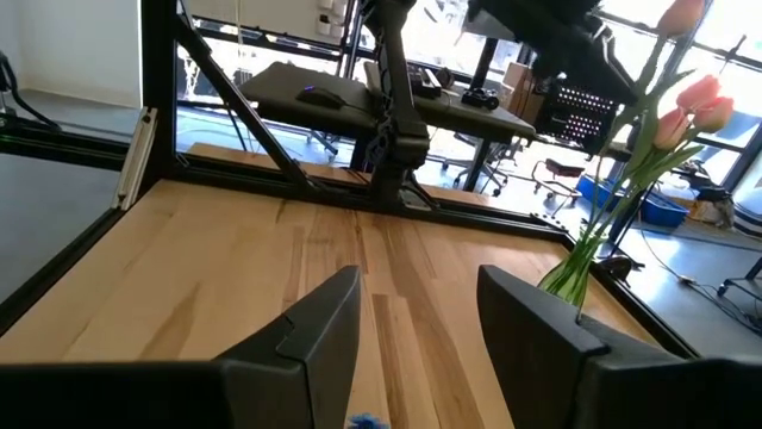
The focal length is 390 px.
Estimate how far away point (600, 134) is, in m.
2.531
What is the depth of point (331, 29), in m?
2.996
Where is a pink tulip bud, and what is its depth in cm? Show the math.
Pixel: (673, 123)
Edge pixels: (661, 148), (680, 109)
Apparent size = √((680 - 661)² + (148 - 109)²) = 43 px
Real size ≈ 4.5 cm
Depth = focal length · real size / apparent size = 390 · 4.5 / 43 = 40.8 cm
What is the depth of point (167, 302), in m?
0.384
